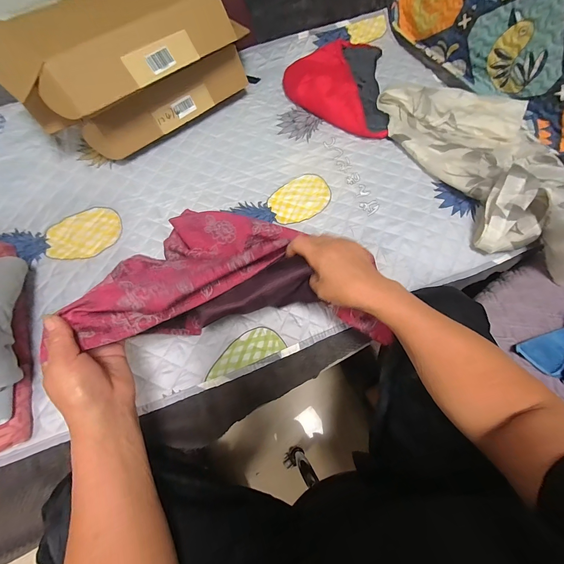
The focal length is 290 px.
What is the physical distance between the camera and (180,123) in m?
0.666

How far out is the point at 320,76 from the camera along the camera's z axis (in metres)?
0.710

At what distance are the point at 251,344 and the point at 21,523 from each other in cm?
39.1

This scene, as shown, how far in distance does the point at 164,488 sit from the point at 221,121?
2.408 ft

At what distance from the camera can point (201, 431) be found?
443 millimetres

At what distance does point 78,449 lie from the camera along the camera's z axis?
0.279 metres

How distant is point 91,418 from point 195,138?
24.41 inches

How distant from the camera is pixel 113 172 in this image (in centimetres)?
63.9

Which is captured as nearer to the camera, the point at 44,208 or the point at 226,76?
the point at 44,208

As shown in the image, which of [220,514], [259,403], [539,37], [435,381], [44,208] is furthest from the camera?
[539,37]

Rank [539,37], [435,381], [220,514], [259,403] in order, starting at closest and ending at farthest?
[435,381] < [220,514] < [259,403] < [539,37]

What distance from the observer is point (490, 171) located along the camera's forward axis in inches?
23.22

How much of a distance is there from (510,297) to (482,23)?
0.737 metres

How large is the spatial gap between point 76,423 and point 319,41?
1085 mm

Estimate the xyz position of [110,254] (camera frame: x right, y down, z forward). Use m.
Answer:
(-0.333, -0.054, 0.558)

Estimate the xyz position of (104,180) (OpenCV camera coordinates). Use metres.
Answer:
(-0.388, -0.222, 0.630)

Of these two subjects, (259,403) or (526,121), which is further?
(526,121)

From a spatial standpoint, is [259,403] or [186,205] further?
[186,205]

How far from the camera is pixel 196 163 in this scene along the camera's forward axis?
646mm

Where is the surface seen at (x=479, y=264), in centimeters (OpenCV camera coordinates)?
(38.6, -3.5, 56.1)

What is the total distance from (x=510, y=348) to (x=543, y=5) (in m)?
0.788

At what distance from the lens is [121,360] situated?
35.1 cm

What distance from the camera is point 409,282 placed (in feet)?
1.720
